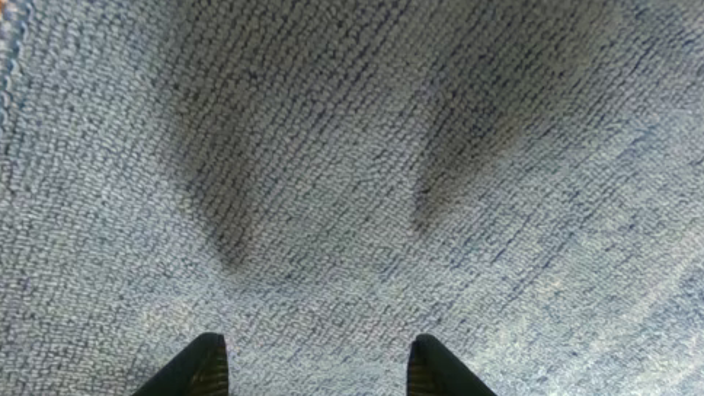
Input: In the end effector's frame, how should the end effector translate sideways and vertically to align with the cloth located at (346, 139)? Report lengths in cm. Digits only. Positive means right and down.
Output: [0.8, -3.8]
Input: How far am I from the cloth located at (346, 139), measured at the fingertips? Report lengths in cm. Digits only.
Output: 4.6
